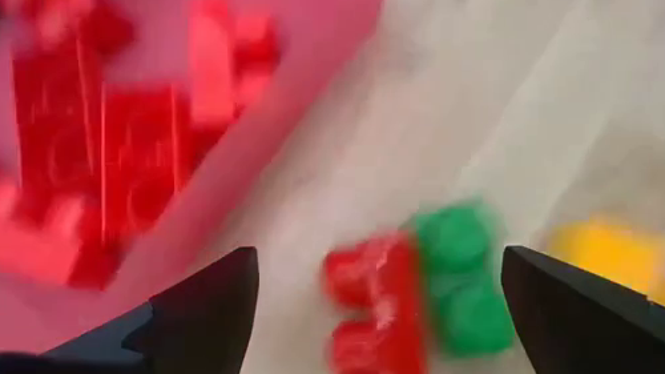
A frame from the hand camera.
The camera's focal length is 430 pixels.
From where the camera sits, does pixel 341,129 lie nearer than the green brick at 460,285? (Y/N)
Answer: N
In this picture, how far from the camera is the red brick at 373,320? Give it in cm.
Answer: 17.0cm
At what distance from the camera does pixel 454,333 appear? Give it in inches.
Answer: 6.4in
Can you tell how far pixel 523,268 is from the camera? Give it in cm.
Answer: 9.5cm
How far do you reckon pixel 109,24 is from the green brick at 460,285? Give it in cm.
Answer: 20.1cm
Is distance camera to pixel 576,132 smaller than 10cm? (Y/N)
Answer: N
